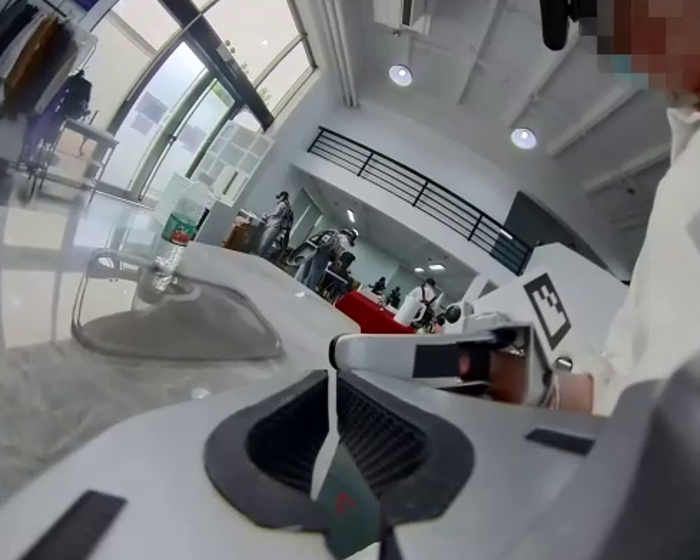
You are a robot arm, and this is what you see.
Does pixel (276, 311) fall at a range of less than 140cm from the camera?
Yes

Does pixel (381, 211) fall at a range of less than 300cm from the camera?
No

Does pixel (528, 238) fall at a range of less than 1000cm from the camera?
Yes

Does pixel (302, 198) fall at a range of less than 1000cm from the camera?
Yes

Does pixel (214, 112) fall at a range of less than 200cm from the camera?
No

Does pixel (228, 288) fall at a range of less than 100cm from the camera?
Yes

